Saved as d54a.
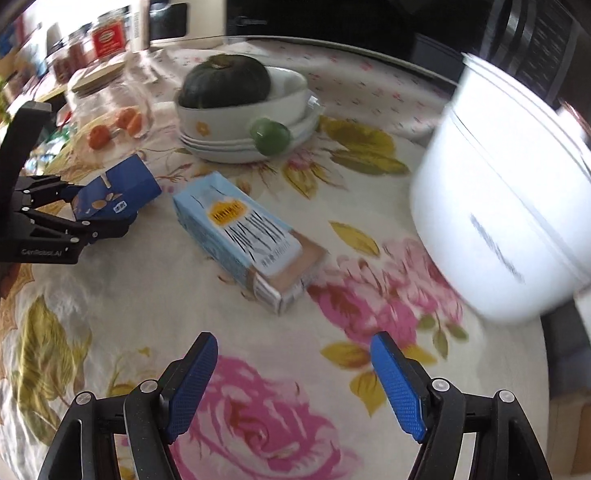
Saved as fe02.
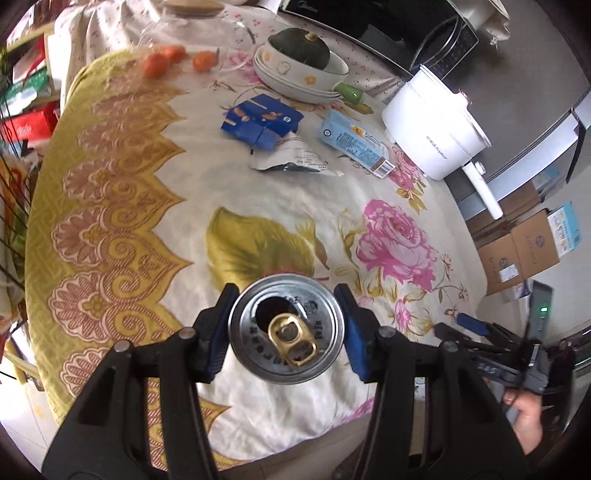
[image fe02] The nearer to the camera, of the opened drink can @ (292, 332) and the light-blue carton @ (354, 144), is the opened drink can.
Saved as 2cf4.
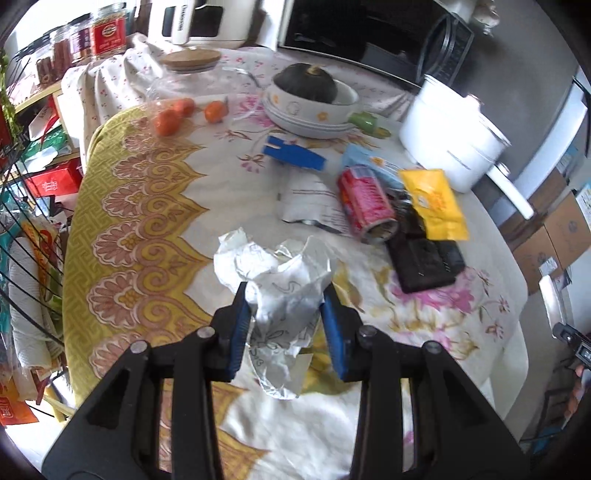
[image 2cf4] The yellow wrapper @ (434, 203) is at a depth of 24.3 centimetres.
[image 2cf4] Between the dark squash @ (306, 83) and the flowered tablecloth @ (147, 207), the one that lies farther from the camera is the dark squash.
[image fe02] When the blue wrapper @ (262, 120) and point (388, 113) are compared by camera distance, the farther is point (388, 113).
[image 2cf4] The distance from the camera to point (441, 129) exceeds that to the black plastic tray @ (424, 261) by 9.8 centimetres.
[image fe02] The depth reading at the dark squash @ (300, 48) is 25.3 centimetres.
